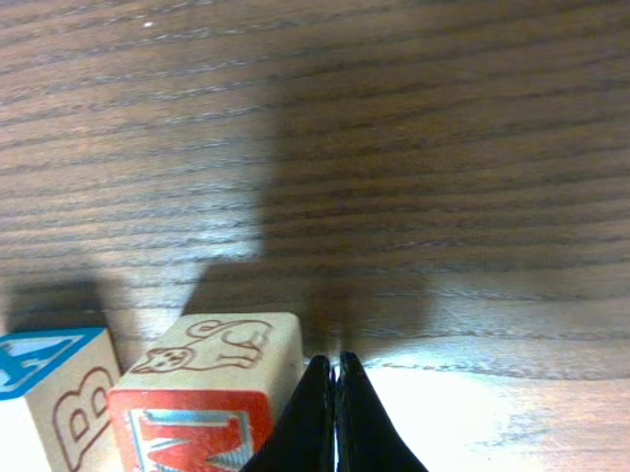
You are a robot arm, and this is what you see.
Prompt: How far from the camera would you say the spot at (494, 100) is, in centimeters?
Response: 8.3 cm

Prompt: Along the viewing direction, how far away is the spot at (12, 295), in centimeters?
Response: 11.0 cm

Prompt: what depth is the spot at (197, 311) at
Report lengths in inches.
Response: 4.1 in

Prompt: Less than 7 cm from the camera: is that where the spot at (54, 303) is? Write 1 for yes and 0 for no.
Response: 0

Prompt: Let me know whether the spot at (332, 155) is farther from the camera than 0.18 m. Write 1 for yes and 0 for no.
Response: 0

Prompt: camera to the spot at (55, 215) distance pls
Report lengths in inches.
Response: 4.0 in

